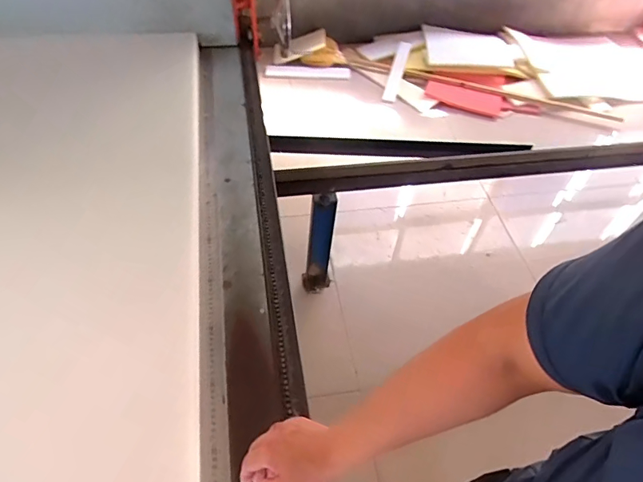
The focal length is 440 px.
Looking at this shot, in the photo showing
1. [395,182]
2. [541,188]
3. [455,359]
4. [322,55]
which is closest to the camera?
[455,359]

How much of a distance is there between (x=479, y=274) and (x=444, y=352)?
137.1 cm

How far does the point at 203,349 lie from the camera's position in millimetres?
731

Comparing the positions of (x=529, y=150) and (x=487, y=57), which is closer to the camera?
(x=529, y=150)

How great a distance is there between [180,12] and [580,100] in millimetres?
2197

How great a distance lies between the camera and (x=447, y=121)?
96.19 inches

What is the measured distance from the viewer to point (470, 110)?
2.44 meters

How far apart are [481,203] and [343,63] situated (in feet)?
3.75

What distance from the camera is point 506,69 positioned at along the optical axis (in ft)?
8.40

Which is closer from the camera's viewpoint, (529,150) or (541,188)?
(529,150)

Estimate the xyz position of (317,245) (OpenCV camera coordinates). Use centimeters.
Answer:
(-1.4, 1.5, 157.3)

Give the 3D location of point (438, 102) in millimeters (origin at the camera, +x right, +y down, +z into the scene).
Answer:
(641, -762, 2446)

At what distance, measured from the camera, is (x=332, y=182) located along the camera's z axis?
1323 mm

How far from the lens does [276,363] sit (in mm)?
746

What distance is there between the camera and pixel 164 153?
1069 millimetres

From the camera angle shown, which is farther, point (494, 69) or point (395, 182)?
point (494, 69)

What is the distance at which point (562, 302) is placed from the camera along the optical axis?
0.30 meters

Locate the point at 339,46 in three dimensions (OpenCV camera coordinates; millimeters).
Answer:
(105, -1113, 2547)

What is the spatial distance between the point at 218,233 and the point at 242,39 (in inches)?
28.22

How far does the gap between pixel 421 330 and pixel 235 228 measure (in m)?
1.02

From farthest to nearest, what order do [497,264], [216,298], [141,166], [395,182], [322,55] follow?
[322,55]
[497,264]
[395,182]
[141,166]
[216,298]

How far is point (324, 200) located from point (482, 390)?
1.02 m

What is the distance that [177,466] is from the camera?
1.09 m
